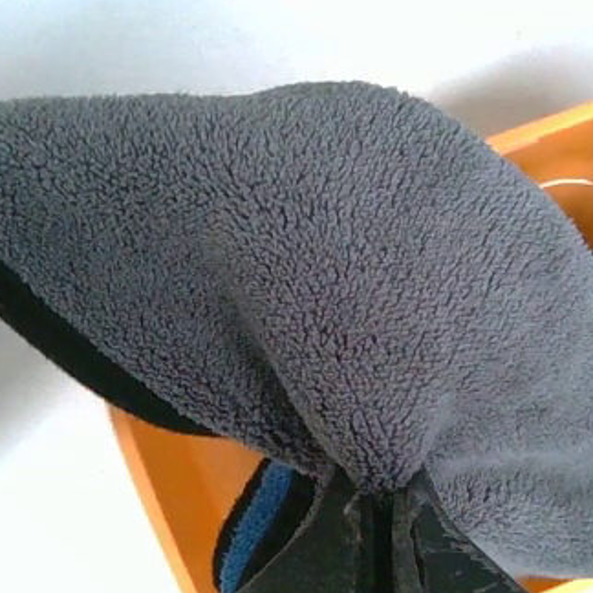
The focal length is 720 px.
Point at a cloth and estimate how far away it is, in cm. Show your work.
Pixel: (304, 271)
Opposite edges: (290, 467), (426, 104)
Apparent span = √((426 - 290)² + (467 - 104)²) = 388 px
Physical span ≈ 6.7 cm
Distance = focal length · physical span / apparent span = 720 · 6.7 / 388 = 12.4 cm
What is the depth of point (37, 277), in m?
0.120
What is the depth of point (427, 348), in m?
0.123
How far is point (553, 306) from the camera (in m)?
0.137
